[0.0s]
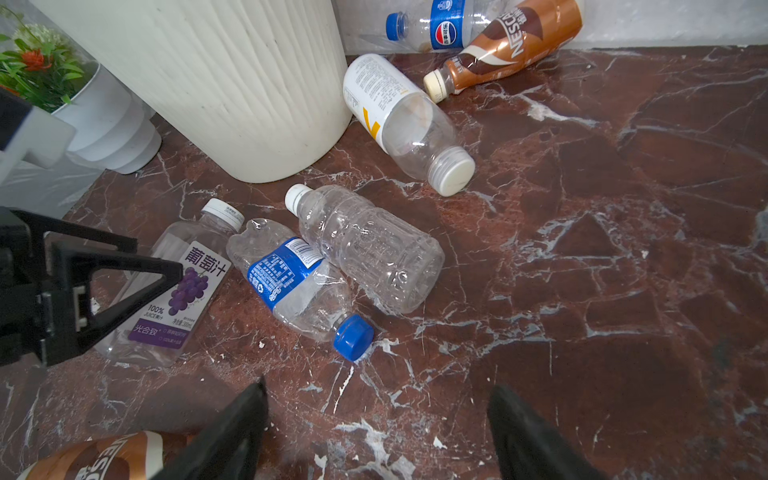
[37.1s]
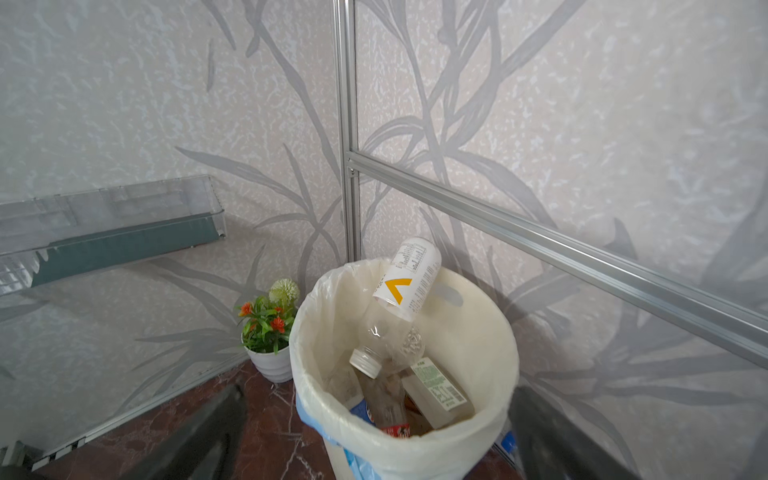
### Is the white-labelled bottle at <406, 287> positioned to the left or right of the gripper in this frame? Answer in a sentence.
I'd say right.

